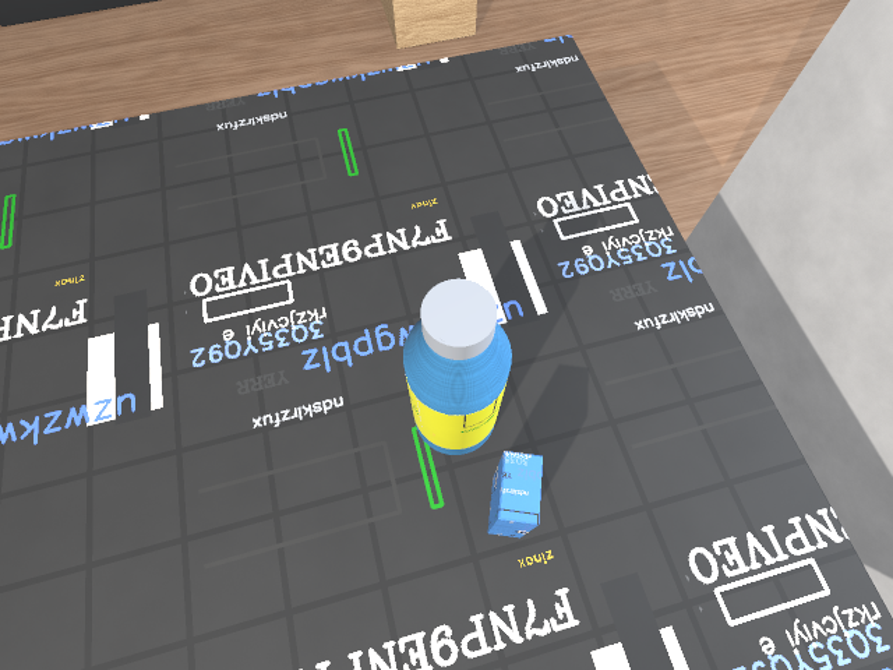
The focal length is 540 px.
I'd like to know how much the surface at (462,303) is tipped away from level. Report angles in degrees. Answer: 0°
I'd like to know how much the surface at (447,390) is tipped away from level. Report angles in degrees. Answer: 66°
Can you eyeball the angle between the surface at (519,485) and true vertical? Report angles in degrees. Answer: 90°
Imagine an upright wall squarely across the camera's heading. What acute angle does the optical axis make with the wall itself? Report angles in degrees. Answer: 25°
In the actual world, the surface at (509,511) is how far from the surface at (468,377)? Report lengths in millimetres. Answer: 66 mm
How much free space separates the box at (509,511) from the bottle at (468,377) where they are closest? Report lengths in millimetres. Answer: 19 mm
